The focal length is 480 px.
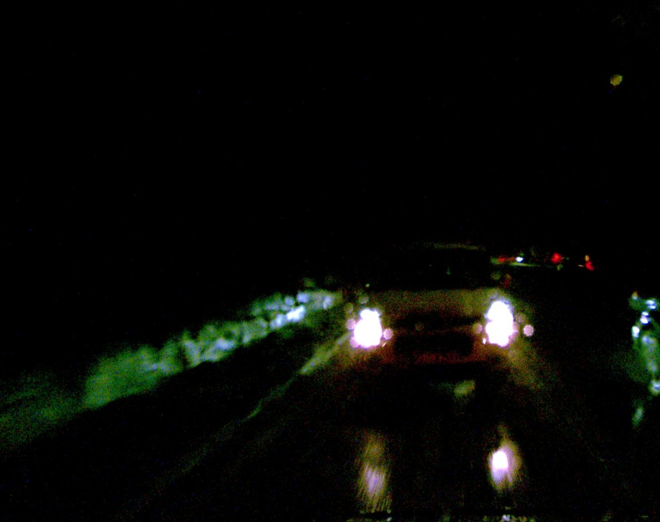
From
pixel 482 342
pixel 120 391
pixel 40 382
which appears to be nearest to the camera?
pixel 40 382

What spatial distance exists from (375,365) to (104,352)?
2.43m

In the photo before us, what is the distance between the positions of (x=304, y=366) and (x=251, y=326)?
125 cm

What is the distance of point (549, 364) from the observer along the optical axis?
6.65 m

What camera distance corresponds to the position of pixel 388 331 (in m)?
5.08

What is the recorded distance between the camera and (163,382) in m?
5.61

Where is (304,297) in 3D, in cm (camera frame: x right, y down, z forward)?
(-51, 78, 1078)

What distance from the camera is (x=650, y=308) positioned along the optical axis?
14.3 ft

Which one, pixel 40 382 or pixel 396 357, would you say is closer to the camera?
pixel 40 382

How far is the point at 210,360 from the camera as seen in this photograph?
661 cm

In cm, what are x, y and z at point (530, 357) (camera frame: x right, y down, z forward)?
(315, 155, 716)

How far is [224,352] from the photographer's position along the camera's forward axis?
6942mm

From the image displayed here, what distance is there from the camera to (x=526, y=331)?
9.76 m

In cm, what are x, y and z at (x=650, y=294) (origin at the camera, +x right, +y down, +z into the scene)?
(339, 35, 453)

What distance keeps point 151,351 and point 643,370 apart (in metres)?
5.26

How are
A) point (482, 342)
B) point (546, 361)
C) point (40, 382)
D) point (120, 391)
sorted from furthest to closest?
point (546, 361)
point (482, 342)
point (120, 391)
point (40, 382)

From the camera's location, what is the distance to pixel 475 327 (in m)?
4.88

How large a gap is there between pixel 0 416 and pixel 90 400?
2.63ft

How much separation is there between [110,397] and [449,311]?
3276 mm

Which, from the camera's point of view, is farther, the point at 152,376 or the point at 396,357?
the point at 152,376

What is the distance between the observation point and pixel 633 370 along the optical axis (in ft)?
15.8

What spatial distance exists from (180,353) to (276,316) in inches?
118
